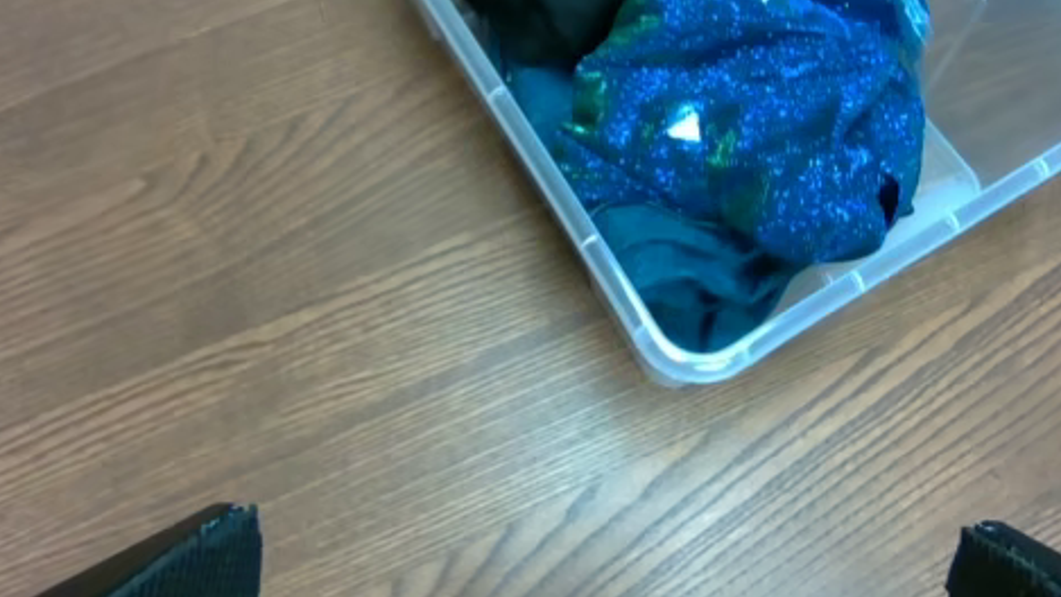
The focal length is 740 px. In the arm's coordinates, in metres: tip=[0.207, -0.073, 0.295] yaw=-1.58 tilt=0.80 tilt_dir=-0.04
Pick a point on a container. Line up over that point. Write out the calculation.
Container: at (1044, 71)
Where the gripper would land: (587, 548)
Offset right in the image ≈ 0.230 m
Offset up in the image ≈ 0.231 m
Image right, in the arm's axes = (cos(yaw), sin(yaw)) = (cos(-1.58), sin(-1.58)) = (-0.009, -1.000)
Image up, in the arm's axes = (-sin(yaw), cos(yaw)) = (1.000, -0.009)
Move = offset right * image right + offset up * image up = 0.230 * (-0.009, -1.000) + 0.231 * (1.000, -0.009) = (0.229, -0.232) m
Target = tip + move = (0.207, -0.073) + (0.229, -0.232) = (0.436, -0.305) m
Distance to move = sqrt(0.229^2 + (-0.232)^2) = 0.326 m
Already lined up (within 0.02 m)? 0.326 >= 0.02, so no
